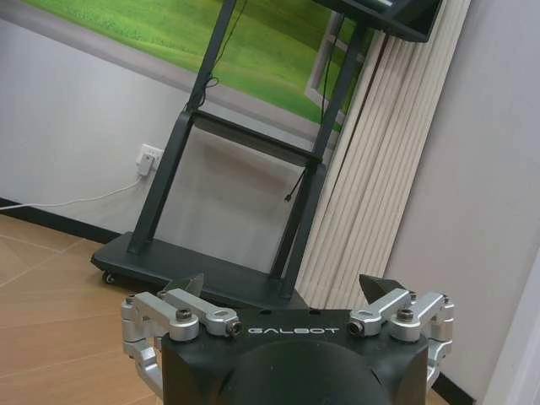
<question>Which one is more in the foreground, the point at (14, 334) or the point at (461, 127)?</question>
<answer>the point at (14, 334)</answer>
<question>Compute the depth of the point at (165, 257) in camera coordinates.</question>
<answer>3.7 ft</answer>
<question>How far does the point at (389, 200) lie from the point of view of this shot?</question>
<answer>4.6 ft</answer>
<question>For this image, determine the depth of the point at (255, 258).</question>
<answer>4.8 ft</answer>
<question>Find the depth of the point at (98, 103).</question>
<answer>4.2 ft</answer>
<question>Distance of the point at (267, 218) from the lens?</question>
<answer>4.8 ft</answer>
